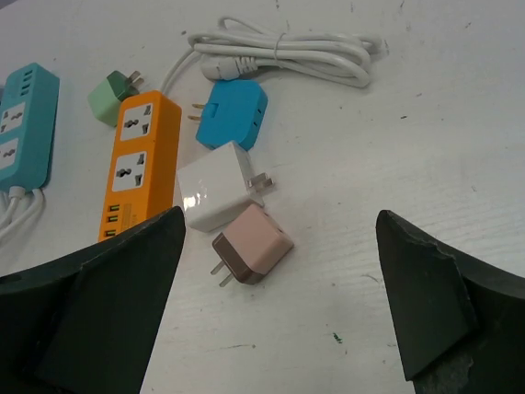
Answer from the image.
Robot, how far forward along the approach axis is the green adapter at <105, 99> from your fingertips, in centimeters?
~21.2 cm
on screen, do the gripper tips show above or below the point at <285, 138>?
below
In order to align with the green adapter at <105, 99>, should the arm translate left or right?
left
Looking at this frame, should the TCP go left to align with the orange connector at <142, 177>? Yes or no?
yes
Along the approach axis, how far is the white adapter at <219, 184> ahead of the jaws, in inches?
~3.6 in
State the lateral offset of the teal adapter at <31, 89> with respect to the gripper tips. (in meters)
left 0.299 m
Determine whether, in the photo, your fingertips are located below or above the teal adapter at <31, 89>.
below
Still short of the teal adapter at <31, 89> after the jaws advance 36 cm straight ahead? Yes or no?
no
